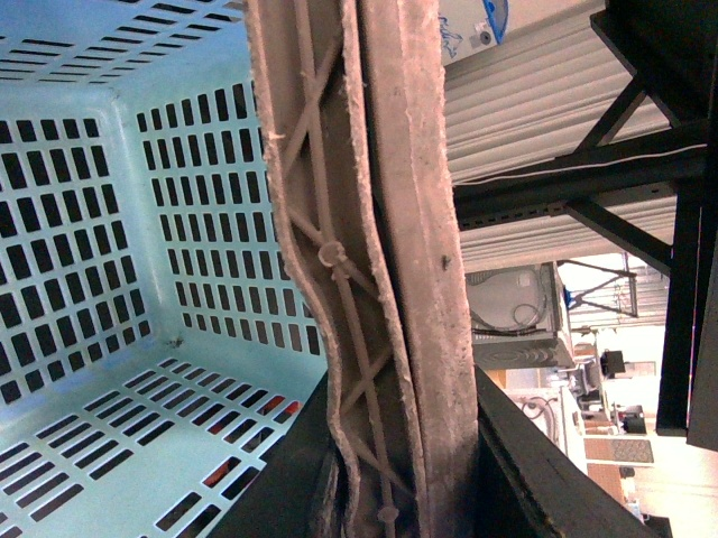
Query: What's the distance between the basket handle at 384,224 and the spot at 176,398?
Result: The distance separating the basket handle at 384,224 and the spot at 176,398 is roughly 29.2 cm.
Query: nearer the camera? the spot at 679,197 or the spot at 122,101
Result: Looking at the spot at 679,197 and the spot at 122,101, what sits nearer the lens is the spot at 122,101.
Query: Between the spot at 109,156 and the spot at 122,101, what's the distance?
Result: The distance of the spot at 109,156 from the spot at 122,101 is about 3.9 cm.
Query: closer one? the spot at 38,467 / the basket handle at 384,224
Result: When the spot at 38,467 and the basket handle at 384,224 are compared by distance to the camera, the closer is the basket handle at 384,224.
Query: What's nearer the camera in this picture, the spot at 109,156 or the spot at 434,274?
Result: Between the spot at 109,156 and the spot at 434,274, the one closer to the camera is the spot at 434,274.
